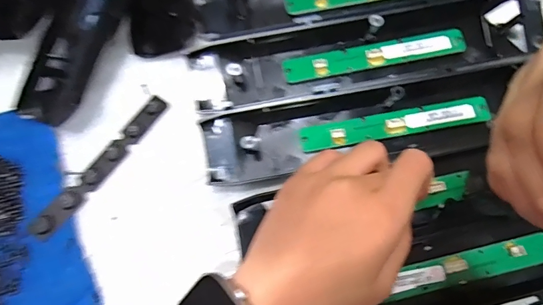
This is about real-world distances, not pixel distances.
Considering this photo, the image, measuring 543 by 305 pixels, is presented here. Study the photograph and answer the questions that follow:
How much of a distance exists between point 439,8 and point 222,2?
0.168 m

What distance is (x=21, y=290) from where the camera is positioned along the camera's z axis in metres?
0.281

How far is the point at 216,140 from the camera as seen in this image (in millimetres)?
290

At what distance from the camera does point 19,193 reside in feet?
0.969

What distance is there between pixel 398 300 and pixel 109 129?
23.7 cm

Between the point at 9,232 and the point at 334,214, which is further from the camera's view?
the point at 9,232

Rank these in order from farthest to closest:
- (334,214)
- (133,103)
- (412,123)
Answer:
(133,103)
(412,123)
(334,214)

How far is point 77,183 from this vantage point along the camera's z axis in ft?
0.980

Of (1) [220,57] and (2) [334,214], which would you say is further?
(1) [220,57]

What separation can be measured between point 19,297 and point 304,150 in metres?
0.215

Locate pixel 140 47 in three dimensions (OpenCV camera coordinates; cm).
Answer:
(-9.6, -7.9, 31.7)

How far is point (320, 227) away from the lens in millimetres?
192

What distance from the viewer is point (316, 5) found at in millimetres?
310

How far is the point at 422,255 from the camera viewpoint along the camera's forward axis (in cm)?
25.8

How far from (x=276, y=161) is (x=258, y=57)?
8.0 centimetres

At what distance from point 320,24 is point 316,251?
17.4cm

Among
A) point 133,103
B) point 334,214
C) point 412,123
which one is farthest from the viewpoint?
point 133,103

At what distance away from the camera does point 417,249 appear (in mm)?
261

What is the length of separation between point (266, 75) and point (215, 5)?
0.071 metres

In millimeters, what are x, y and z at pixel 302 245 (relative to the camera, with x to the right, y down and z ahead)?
(16, 46, 193)

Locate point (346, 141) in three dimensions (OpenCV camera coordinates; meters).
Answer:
(0.055, -0.007, 0.278)

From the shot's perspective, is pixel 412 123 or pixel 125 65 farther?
pixel 125 65

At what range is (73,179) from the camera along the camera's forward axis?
299 mm
